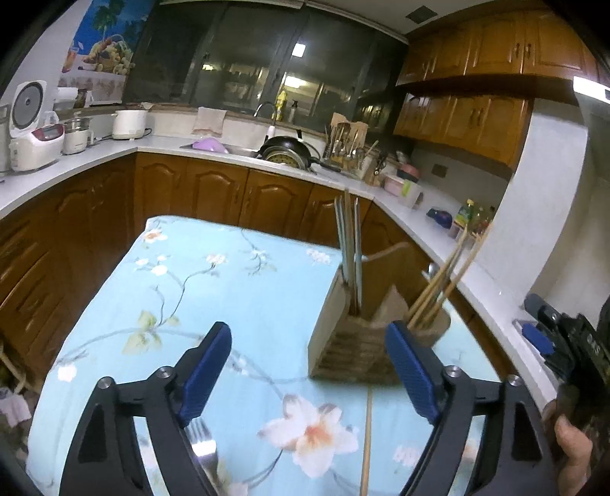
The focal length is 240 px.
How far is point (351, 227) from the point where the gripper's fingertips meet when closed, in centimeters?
10.2

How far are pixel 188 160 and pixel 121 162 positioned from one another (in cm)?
38.4

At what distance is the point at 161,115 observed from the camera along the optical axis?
1261 millimetres

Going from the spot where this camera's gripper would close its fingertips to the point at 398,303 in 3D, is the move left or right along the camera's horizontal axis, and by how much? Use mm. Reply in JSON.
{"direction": "right", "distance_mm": 101}

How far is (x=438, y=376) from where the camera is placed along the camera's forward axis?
0.224 ft

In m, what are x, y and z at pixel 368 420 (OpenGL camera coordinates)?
(0.075, -0.200, -0.240)

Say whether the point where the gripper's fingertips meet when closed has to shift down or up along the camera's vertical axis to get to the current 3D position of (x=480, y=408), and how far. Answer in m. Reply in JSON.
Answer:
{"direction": "down", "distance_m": 0.017}

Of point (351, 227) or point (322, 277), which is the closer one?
point (351, 227)

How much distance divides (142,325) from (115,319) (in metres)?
0.05

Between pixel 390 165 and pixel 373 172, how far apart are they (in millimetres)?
236

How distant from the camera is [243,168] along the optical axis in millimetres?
1112

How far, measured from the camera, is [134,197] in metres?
1.08

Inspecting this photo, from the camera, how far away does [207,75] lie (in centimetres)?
128.0

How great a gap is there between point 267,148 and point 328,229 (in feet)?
1.94

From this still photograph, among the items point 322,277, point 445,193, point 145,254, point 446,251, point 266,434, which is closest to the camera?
point 266,434

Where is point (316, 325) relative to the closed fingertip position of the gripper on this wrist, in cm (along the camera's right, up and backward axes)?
(1.1, -5.0, -17.4)

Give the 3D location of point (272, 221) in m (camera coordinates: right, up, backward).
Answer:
(-0.202, 0.222, -1.300)

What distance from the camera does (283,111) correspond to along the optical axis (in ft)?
4.73

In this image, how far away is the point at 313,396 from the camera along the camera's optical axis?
25.5cm

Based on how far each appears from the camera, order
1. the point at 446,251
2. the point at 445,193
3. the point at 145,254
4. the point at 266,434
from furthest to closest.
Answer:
the point at 445,193
the point at 446,251
the point at 145,254
the point at 266,434

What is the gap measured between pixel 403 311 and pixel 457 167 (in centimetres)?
155.2

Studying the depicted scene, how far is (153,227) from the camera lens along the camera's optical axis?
0.45m

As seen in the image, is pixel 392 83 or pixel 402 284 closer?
pixel 402 284

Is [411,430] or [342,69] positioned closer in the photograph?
[411,430]

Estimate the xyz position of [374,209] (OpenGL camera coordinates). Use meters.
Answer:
(0.367, 0.289, -1.248)

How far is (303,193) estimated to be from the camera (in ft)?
4.04

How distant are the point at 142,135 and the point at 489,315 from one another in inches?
78.35
